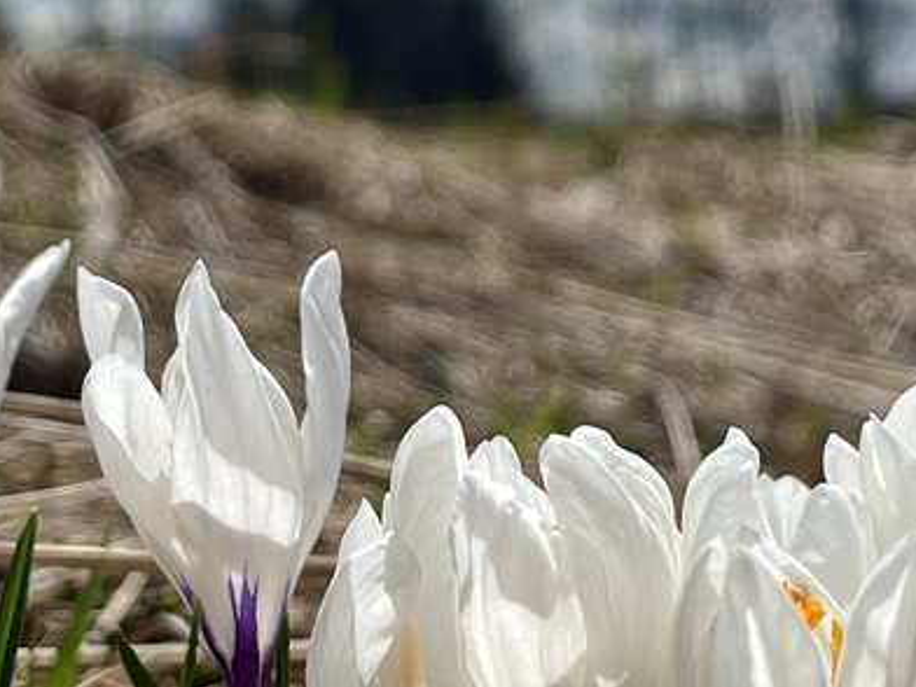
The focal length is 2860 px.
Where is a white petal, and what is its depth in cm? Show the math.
Position in the image: (323, 391)
Endpoints: (307, 557), (325, 251)
Span in the image = √((325 − 307)² + (557 − 251)²) = 307 px
True span ≈ 2.8 cm
Distance from the camera = focal length × true span ÷ span in the image = 2860 × 2.8 ÷ 307 = 26.1 cm
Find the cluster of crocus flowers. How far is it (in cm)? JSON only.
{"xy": [466, 604], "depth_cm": 24.3}
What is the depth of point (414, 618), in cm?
24.3
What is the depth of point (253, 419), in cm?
26.3
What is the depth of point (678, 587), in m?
0.239
